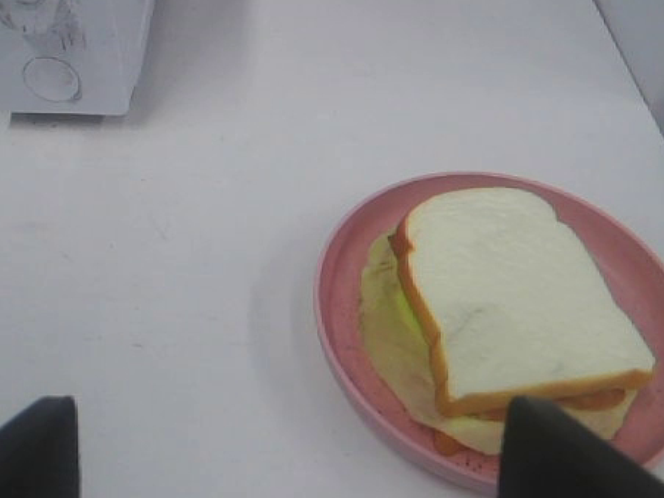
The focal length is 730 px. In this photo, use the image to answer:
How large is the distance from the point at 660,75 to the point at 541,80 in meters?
0.09

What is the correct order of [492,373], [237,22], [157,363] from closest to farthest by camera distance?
[492,373], [157,363], [237,22]

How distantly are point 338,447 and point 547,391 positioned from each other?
10.7cm

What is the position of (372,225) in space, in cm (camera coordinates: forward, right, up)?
(45.2, 2.5, 1.4)

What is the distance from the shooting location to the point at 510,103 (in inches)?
22.83

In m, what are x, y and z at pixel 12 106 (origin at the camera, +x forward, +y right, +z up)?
(0.491, -0.216, 0.097)

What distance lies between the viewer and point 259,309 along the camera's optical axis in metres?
0.43

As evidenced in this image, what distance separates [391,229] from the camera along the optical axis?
17.54 inches

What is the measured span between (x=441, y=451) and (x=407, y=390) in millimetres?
35

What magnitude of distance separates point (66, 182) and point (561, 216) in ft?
1.05

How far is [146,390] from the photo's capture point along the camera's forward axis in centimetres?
39.0

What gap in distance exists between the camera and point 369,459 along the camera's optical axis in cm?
37.7

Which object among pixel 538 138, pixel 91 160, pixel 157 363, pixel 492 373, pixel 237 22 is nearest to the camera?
pixel 492 373

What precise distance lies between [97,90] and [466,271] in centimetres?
27.1

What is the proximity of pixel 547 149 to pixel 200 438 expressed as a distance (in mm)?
331

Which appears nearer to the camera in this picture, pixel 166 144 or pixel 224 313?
pixel 224 313

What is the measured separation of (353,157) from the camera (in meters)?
0.52

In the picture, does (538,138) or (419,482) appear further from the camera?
(538,138)

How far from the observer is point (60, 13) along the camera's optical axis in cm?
44.0

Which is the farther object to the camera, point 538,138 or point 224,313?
point 538,138

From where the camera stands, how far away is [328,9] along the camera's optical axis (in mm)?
640

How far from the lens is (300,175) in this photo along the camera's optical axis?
1.662 feet

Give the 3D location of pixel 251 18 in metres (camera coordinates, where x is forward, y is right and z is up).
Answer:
(0.623, -0.068, 0.195)
